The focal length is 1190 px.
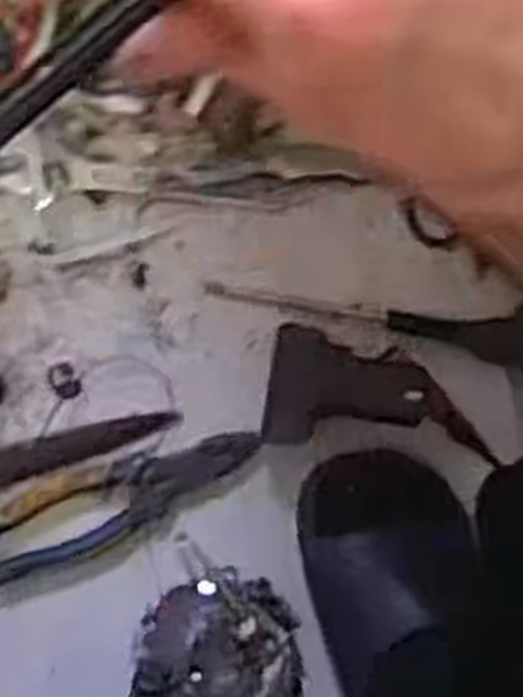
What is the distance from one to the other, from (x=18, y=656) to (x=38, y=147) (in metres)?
0.34

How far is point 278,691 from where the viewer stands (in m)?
0.78

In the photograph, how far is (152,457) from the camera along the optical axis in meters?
0.79

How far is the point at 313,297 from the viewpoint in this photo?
799 millimetres

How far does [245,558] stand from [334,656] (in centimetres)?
9.1

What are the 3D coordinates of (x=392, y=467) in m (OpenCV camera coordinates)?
(0.085, 0.077, 0.770)

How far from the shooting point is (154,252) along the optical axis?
31.40 inches

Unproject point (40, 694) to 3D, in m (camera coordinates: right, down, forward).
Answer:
(-0.149, 0.233, 0.787)

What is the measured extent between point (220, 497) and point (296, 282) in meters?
0.15

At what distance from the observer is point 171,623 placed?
2.542 ft

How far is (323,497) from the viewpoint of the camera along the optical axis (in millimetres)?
789

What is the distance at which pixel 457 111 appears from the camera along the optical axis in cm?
26.4

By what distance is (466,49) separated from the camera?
25.8cm

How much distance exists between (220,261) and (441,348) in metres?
0.16

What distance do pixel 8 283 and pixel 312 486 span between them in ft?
0.79

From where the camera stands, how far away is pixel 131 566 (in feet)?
2.61

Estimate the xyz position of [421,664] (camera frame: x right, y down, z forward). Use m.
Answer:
(0.098, 0.194, 0.721)

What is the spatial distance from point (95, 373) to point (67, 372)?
1.9 centimetres
